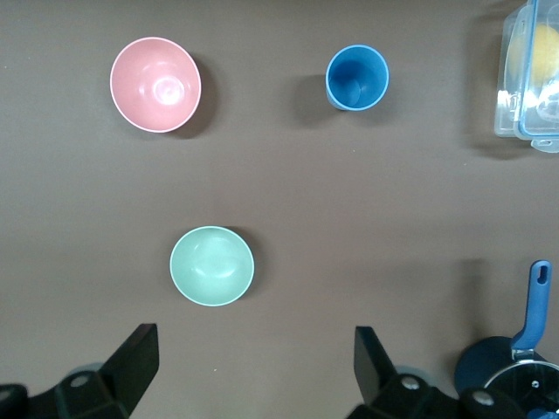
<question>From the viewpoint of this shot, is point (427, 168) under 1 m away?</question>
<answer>Yes</answer>
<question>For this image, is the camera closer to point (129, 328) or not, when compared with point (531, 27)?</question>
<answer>No</answer>
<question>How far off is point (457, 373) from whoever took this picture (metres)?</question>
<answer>0.617 m</answer>
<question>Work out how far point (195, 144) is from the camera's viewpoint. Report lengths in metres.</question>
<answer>0.562 m</answer>
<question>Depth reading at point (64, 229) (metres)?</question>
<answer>0.588 m</answer>
